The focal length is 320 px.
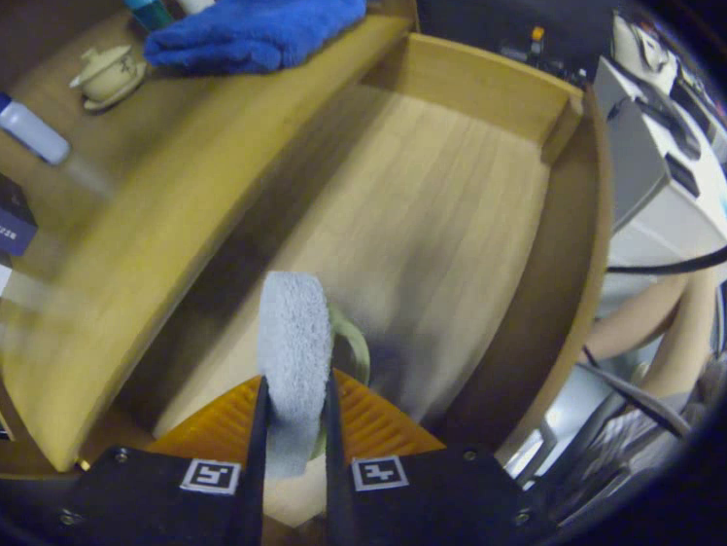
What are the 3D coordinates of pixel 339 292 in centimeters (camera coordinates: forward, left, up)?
(25.9, 1.9, -1.8)

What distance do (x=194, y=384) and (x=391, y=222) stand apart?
0.239 metres

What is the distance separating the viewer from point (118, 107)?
203 mm

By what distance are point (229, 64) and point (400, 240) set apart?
21.7 cm

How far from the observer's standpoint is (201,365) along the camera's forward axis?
0.785ft

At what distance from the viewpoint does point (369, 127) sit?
1.030 feet

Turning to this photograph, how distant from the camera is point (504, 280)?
0.258 m

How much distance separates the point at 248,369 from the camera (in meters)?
0.238

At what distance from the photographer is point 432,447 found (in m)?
0.083

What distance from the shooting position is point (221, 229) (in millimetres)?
144

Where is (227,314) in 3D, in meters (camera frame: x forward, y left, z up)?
(0.254, 0.115, -0.043)

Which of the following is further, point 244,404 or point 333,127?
point 333,127

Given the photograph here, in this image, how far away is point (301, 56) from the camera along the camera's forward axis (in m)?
0.173

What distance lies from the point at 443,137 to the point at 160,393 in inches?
16.08

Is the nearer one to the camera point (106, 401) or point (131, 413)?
point (106, 401)

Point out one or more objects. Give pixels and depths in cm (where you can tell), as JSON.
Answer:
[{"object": "sponge", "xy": [293, 346]}, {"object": "countertop", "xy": [175, 191], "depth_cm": 15.1}, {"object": "open drawer", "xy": [447, 180], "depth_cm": 29.0}]

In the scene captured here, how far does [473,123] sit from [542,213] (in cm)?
14.1
